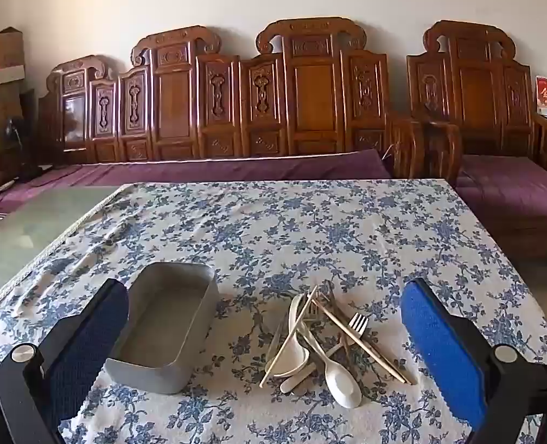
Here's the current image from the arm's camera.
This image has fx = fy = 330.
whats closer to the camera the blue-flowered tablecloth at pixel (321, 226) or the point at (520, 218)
The blue-flowered tablecloth at pixel (321, 226).

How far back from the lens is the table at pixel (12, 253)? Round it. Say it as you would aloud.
Twenty-six inches.

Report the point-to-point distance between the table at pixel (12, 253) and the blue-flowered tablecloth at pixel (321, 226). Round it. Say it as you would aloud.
Thirty inches.

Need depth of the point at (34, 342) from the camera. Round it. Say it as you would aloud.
Sixteen inches.

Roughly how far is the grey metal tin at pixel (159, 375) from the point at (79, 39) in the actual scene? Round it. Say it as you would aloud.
Eighty inches.

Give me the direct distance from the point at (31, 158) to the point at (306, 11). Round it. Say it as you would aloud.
Seventy-two inches.

